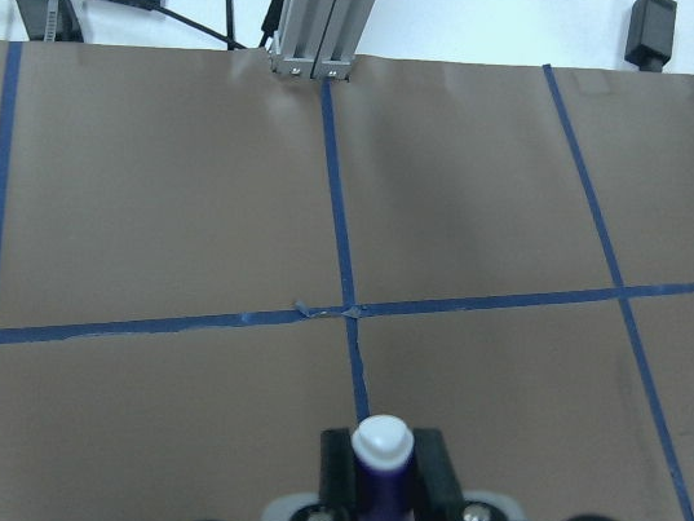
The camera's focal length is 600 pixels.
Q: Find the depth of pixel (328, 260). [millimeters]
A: 463 millimeters
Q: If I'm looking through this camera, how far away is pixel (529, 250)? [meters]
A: 0.514 meters
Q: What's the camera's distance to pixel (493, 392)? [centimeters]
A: 45.6 centimeters
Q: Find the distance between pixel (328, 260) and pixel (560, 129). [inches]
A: 10.8 inches
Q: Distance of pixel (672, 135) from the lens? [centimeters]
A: 61.1 centimeters
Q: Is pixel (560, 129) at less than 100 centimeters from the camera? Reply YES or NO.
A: YES
